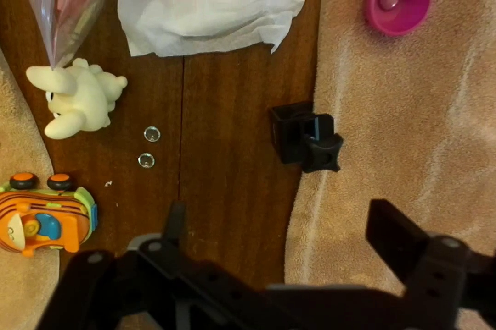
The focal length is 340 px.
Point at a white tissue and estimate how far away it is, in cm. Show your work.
Position in the image: (204, 27)
Opposite edges: (122, 28), (289, 28)
Size in pixels = 289 - 122 = 167 px
Real size ≈ 17.3 cm
Distance = focal length · real size / size in pixels = 340 · 17.3 / 167 = 35.2 cm
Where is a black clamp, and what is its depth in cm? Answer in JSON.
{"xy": [305, 137], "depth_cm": 33.2}
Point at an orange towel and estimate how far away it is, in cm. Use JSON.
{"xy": [402, 137], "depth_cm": 40.5}
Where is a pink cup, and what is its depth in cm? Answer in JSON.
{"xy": [397, 23], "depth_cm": 34.0}
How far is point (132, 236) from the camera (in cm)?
46.0
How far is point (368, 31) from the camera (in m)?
0.36
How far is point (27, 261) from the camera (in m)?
0.46
